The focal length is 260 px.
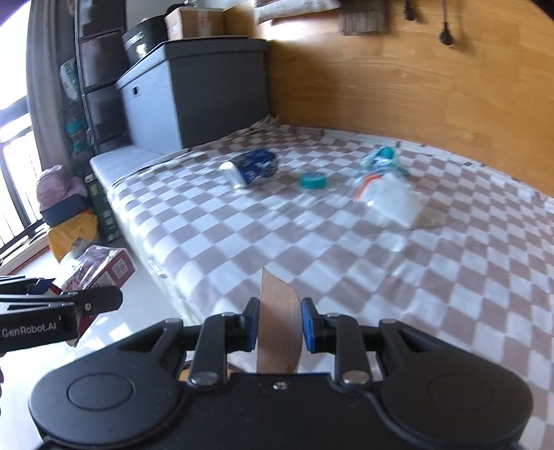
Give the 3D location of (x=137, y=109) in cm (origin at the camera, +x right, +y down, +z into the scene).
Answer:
(-58.5, -52.6, 82.2)

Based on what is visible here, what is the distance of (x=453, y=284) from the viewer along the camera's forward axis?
0.248m

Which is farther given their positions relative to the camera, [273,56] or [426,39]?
[273,56]

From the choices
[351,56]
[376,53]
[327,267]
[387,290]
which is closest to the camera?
[387,290]

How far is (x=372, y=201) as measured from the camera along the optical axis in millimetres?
370

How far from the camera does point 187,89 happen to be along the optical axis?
59.9cm

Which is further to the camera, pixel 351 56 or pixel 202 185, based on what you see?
pixel 351 56

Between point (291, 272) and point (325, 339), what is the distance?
194mm

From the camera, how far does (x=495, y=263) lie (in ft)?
0.859

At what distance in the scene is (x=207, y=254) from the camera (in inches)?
12.49

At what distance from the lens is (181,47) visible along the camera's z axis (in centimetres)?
51.2

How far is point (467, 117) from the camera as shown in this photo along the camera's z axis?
1.424ft

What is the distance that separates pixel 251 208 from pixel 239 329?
32.8cm

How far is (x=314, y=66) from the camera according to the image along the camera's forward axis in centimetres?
64.7

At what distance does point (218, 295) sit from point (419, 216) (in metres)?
0.304

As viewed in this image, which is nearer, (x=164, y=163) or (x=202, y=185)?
(x=202, y=185)

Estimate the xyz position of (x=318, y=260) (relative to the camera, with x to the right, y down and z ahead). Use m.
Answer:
(0.042, 0.025, 0.299)

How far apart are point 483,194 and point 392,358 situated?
53.1 cm

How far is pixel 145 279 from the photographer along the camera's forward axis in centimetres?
106.3

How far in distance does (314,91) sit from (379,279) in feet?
2.163

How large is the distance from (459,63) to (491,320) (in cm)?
54.6

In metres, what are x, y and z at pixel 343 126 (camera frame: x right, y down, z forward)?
(0.181, -0.335, 0.697)

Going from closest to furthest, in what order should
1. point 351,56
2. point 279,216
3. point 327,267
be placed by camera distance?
point 327,267, point 279,216, point 351,56
